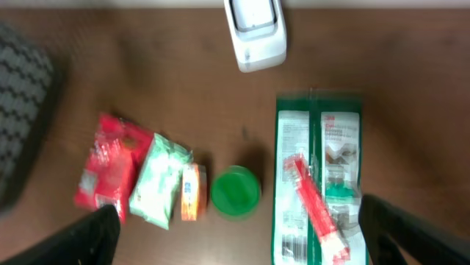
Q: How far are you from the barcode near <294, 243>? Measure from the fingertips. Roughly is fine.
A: Approx. 30 centimeters
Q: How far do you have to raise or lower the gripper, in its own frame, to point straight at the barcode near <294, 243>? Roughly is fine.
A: Down by 23 centimeters
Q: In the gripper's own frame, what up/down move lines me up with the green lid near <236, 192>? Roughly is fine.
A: Down by 14 centimeters
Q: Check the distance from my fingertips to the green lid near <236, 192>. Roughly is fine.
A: Approx. 23 centimeters
